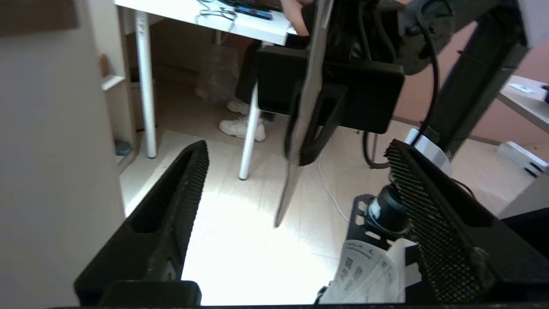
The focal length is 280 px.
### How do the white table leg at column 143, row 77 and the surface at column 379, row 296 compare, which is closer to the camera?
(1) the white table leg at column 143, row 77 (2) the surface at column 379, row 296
2

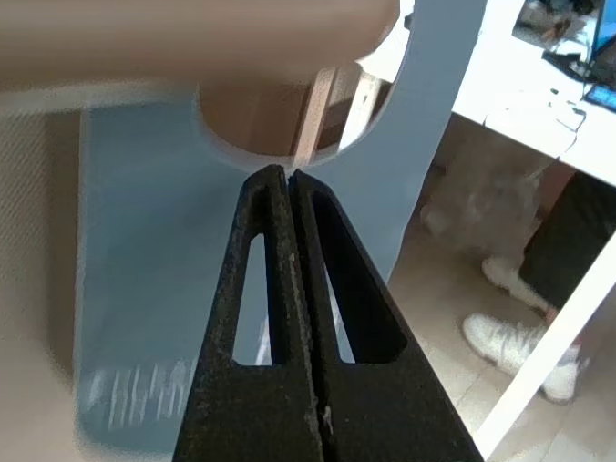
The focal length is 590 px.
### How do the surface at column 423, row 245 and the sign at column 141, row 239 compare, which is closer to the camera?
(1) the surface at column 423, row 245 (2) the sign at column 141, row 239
2

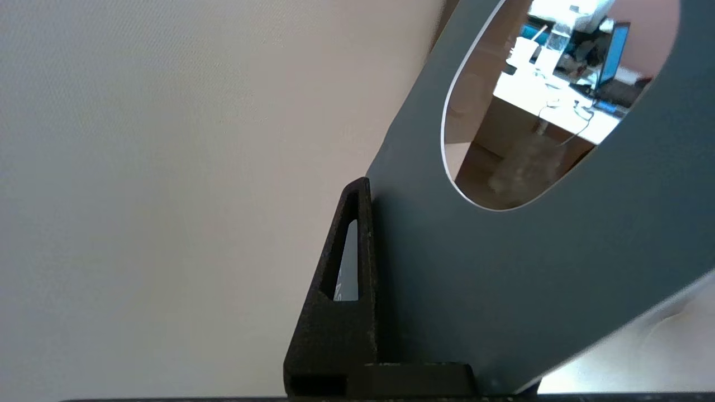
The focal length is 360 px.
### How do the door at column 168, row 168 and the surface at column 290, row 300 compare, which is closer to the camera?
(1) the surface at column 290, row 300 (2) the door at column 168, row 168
2

